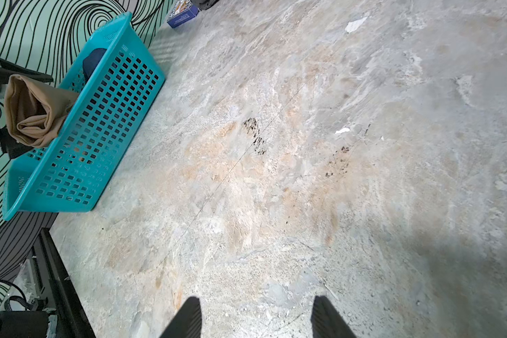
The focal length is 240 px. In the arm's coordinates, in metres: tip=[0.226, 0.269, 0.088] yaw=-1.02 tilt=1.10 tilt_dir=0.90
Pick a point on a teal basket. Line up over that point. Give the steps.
Teal basket: at (58, 177)
Spot straight below the gripper: (322, 317)
Gap right in the image ≈ -0.365 m
Gap up in the image ≈ 0.175 m
Image right, in the arm's axes = (cos(yaw), sin(yaw)) = (cos(-1.02), sin(-1.02)) = (0.523, -0.852)
Image up, in the arm's axes = (-sin(yaw), cos(yaw)) = (0.852, 0.523)
Move = gap right · image right + gap up · image up = -0.365 · (0.523, -0.852) + 0.175 · (0.852, 0.523) = (-0.042, 0.403) m
Goal = tip + move = (0.226, 0.269) + (-0.042, 0.403) = (0.184, 0.672) m
Distance to move = √((-0.042)² + 0.403²) = 0.405 m
Already lined up (within 0.02 m)? 0.405 ≥ 0.02, so no
